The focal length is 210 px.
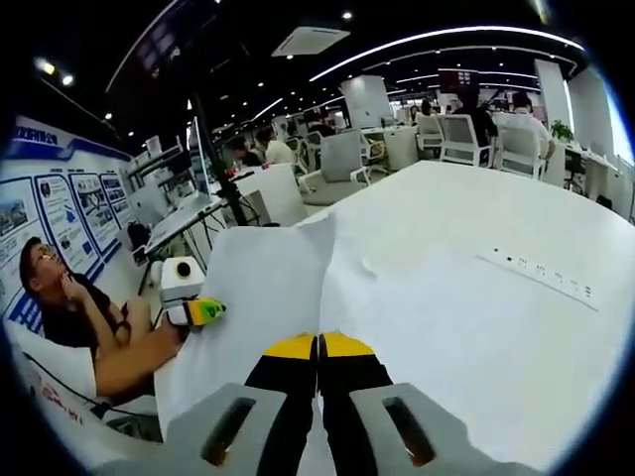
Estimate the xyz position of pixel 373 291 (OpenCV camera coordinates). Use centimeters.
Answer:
(8.5, 7.6, 30.3)

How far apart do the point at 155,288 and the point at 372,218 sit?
2.93m

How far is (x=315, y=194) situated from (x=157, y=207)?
11.399ft

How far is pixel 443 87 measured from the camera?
1.74 m

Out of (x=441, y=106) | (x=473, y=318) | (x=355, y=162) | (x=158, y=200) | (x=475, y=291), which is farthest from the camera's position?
(x=158, y=200)

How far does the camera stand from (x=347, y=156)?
1883 millimetres

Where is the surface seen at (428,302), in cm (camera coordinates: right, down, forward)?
(15.2, 8.6, 25.1)

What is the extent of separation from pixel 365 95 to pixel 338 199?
4966 millimetres

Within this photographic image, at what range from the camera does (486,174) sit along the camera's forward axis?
0.57m

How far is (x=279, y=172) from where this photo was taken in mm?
1987

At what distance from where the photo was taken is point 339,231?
0.49 m

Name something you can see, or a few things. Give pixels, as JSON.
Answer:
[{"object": "blue-framed wall posters", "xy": [60, 213]}]

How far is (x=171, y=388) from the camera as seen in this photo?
206mm

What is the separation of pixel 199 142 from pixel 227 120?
5.77 meters

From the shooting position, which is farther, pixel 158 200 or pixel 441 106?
pixel 158 200

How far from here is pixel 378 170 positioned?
351.8 centimetres

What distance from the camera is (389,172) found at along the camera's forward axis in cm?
349.3

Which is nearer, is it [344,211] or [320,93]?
[344,211]
